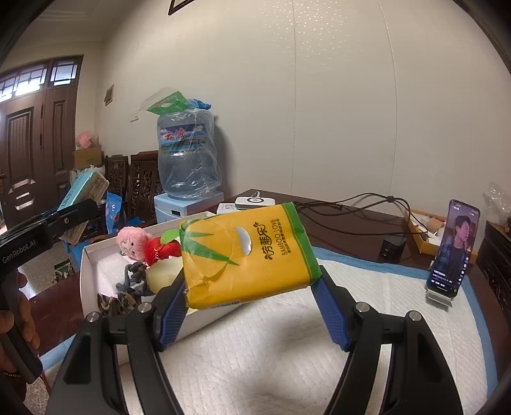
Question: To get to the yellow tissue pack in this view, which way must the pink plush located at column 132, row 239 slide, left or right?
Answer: right

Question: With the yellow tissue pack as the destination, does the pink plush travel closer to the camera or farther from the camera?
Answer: closer

